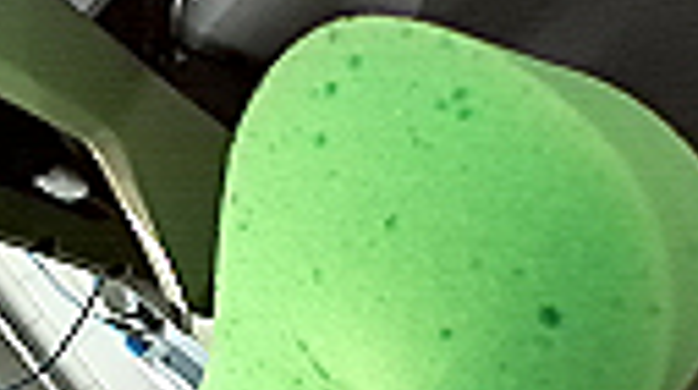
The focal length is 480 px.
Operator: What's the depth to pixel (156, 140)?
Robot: 0.17 m.
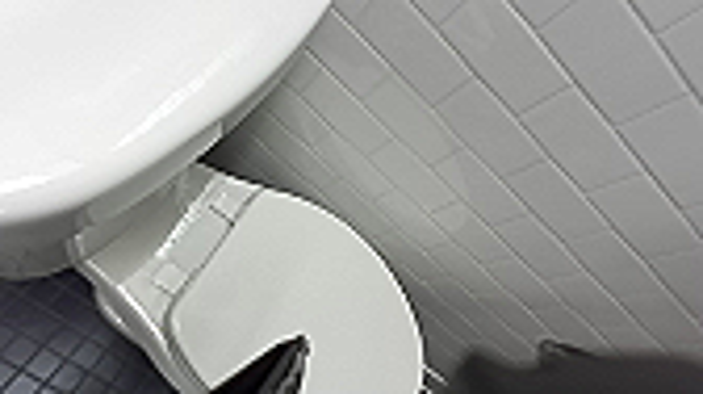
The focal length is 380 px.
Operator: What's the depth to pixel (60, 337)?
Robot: 0.77 m.
